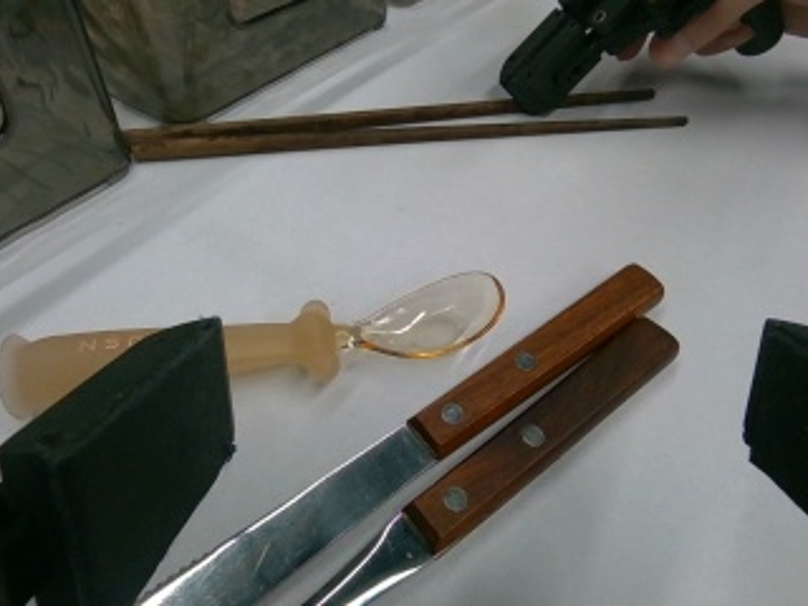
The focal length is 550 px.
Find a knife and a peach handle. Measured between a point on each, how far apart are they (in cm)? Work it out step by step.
Knife: at (453, 508), depth: about 12.7 cm
Peach handle: at (46, 364), depth: about 13.0 cm
Gap in the image plane: about 10.3 cm
Depth gap = 13.0 - 12.7 = 0.3 cm
Distance = sqrt(gap in the image plane^2 + depth gap^2) = sqrt(10.3^2 + 0.3^2) = 10.3 cm
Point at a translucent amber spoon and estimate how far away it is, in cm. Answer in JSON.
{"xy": [448, 311], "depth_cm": 17.8}
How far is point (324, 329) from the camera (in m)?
0.153
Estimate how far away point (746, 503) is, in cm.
14.8
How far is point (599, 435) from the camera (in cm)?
15.6
